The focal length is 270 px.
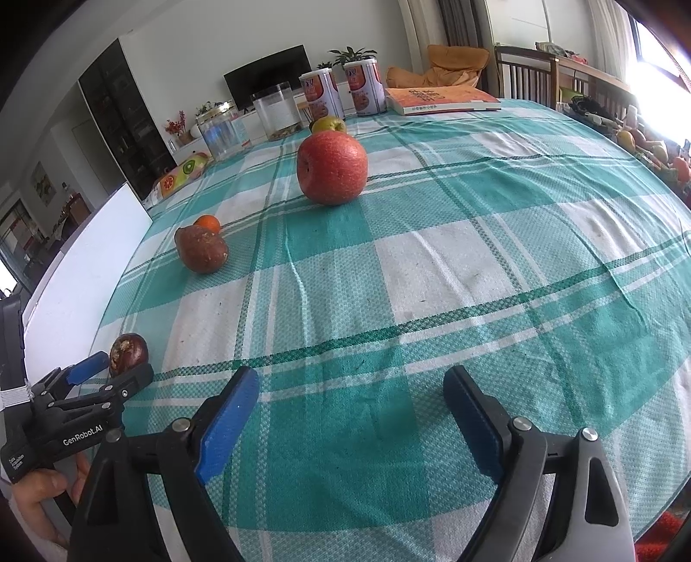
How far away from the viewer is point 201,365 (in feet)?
0.50

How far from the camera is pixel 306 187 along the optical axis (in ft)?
0.69

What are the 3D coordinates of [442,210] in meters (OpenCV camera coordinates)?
(0.073, -0.069, 0.195)

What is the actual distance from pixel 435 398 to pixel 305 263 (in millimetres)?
129

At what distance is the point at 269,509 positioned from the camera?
9.1cm

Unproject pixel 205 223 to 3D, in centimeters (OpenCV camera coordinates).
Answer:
(-15.1, -7.8, 24.1)

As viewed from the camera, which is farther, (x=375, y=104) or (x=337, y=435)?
(x=375, y=104)

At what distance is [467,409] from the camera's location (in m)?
0.08

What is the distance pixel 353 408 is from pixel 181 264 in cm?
23.9

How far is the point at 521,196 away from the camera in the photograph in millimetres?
186

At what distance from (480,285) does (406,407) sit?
0.272 feet

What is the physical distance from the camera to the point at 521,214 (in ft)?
0.57

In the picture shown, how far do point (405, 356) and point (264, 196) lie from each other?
0.25 meters

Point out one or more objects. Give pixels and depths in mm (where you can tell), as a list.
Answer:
- apple (331,167): 190 mm
- book (441,100): 363 mm
- small orange (206,224)

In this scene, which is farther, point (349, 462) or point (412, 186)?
point (412, 186)

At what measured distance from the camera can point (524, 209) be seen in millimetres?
176

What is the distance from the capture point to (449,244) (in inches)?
6.69

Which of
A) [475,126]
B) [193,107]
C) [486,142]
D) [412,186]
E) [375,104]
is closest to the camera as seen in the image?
[412,186]
